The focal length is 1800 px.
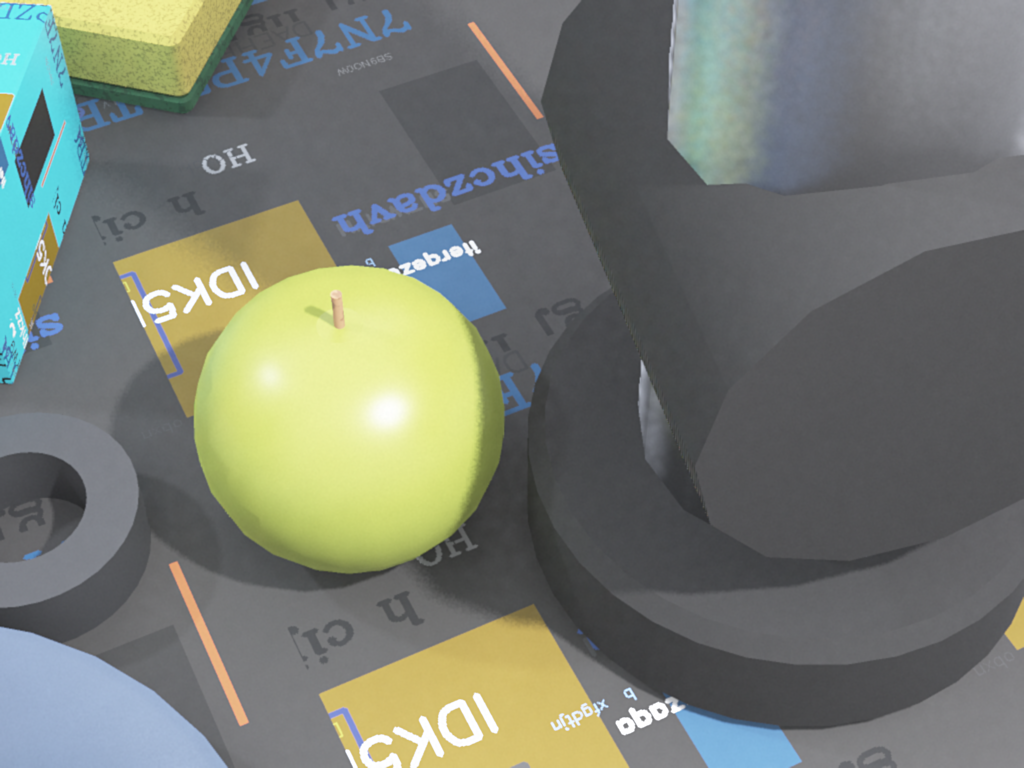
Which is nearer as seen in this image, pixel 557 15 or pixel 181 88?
pixel 181 88

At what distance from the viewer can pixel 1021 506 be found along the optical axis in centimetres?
40.5

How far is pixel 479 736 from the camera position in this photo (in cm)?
40.8

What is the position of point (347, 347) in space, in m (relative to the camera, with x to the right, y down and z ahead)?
(-0.036, -0.008, 0.393)

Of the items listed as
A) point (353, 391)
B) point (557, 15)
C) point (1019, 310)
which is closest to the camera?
point (1019, 310)

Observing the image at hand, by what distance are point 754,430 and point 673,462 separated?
7.5cm

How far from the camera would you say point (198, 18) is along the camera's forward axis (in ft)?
1.74

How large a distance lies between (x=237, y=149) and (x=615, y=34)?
0.644ft

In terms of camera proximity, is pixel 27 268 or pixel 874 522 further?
pixel 27 268

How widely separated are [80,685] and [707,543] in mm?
141

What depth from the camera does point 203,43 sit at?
21.13 inches

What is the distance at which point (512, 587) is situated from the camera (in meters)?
0.43

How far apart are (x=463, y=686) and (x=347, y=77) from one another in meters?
0.21

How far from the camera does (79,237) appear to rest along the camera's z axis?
0.51m

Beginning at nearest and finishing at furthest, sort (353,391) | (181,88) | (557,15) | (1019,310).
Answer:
(1019,310), (353,391), (181,88), (557,15)

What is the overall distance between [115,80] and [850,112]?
0.972 ft

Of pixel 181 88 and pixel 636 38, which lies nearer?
pixel 636 38

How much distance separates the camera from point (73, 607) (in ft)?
1.36

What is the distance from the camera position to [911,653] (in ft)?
1.27

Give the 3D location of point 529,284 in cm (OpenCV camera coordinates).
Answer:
(0.5, -2.7, 49.5)

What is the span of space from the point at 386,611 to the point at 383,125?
6.68 inches

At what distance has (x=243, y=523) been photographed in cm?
40.8

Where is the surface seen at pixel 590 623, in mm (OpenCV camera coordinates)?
(18, 55, 413)
